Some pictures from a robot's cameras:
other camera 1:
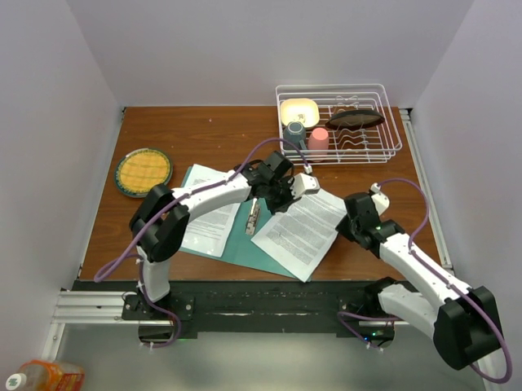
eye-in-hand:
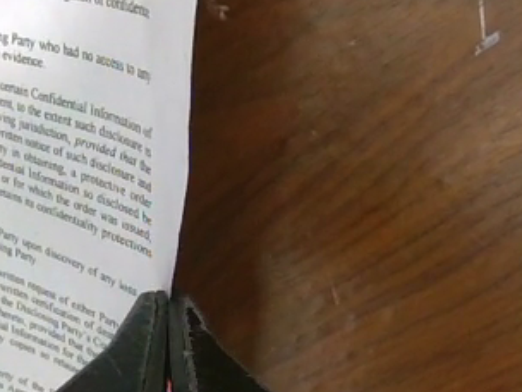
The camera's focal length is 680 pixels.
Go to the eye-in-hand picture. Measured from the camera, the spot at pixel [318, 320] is 0.174 m away.
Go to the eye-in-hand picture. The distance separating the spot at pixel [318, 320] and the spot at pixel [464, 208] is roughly 0.045 m.
